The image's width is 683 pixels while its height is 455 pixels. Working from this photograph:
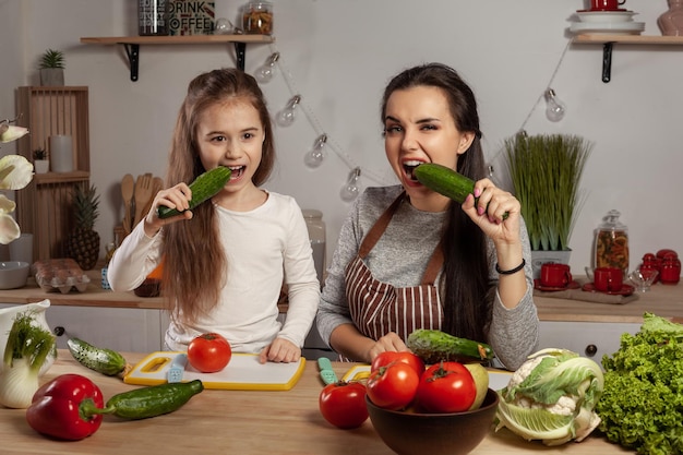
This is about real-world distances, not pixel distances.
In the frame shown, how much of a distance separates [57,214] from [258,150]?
1.75 metres

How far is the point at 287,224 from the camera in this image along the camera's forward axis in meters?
2.37

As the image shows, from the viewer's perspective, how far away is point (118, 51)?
149 inches

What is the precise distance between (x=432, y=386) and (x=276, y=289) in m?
1.15

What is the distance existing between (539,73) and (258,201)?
5.29ft

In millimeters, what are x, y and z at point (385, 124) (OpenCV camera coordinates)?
(109, -253, 2203)

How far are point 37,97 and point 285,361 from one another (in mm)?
2194

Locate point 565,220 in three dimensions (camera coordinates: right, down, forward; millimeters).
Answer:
(850, -25, 3389)

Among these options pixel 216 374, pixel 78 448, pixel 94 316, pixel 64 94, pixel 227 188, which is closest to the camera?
pixel 78 448

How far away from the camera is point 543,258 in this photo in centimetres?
338

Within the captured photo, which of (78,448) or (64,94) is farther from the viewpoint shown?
(64,94)

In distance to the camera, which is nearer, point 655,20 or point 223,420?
point 223,420

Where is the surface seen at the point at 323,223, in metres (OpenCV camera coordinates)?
(-0.07, -0.02, 3.64)

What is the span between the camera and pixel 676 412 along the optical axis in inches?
53.9

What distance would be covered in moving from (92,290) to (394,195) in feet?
4.86

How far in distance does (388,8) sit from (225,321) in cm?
178

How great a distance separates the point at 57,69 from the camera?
3.65 m

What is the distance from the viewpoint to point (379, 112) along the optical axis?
11.8 ft

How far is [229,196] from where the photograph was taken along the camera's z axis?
7.75 ft

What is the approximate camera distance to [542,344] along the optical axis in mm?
2967

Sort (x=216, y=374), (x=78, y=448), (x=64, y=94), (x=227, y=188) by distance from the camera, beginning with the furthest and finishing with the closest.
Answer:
(x=64, y=94)
(x=227, y=188)
(x=216, y=374)
(x=78, y=448)

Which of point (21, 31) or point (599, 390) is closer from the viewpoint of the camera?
point (599, 390)

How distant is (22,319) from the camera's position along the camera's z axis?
1.64 metres
